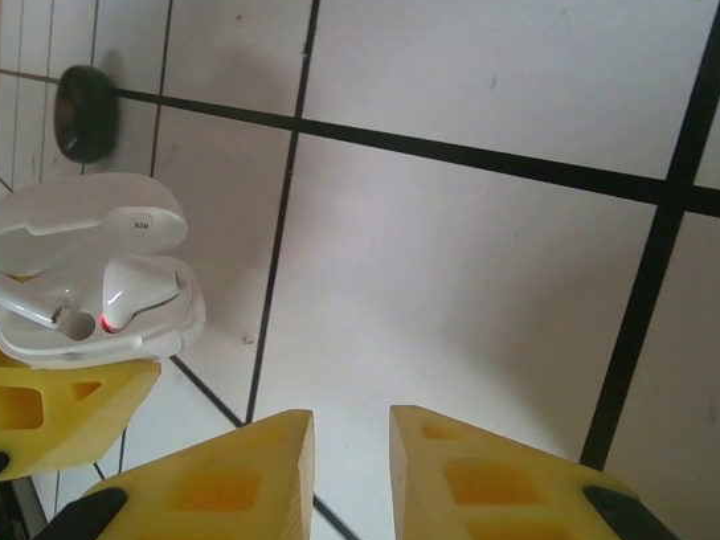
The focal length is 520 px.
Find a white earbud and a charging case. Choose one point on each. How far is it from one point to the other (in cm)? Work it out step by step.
White earbud: pixel (139, 283), depth ≈ 11.5 cm
Charging case: pixel (54, 233), depth ≈ 11.3 cm
Difference in the image plane ≈ 2.1 cm
Depth difference = 11.5 − 11.3 = 0.2 cm
Distance = √(difference in the image plane² + depth difference²) = √(2.1² + 0.2²) = 2.1 cm
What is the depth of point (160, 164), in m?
0.22
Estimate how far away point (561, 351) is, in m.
0.09
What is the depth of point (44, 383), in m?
0.12
